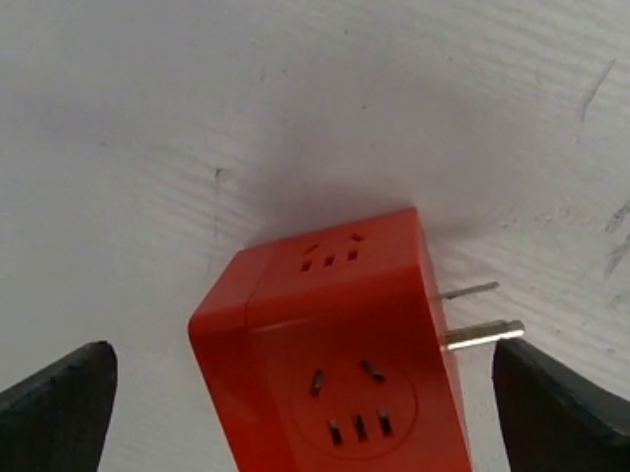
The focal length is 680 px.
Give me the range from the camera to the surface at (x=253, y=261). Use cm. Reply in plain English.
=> The depth is 19.9 cm.
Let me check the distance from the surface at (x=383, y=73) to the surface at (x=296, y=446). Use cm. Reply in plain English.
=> Around 10.6 cm.
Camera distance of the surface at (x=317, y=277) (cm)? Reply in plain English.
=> Maybe 16.7 cm.
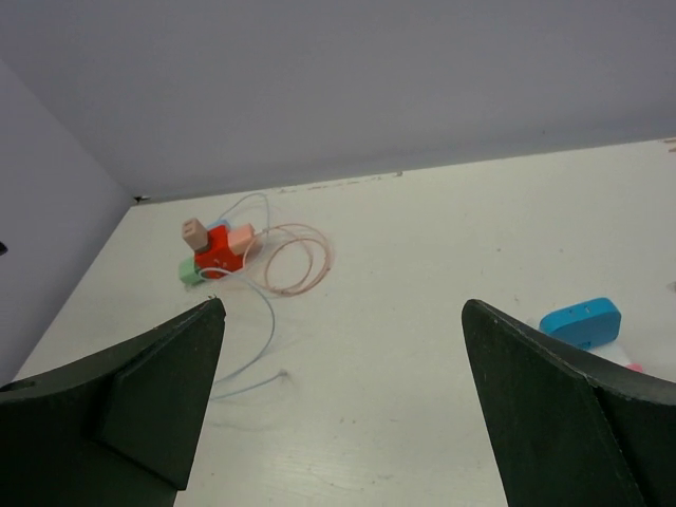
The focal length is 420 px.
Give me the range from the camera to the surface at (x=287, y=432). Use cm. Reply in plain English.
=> The depth is 49.6 cm.
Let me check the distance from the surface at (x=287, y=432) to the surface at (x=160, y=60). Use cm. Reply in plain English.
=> Around 62.4 cm.
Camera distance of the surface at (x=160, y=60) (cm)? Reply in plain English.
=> Maybe 69.0 cm.
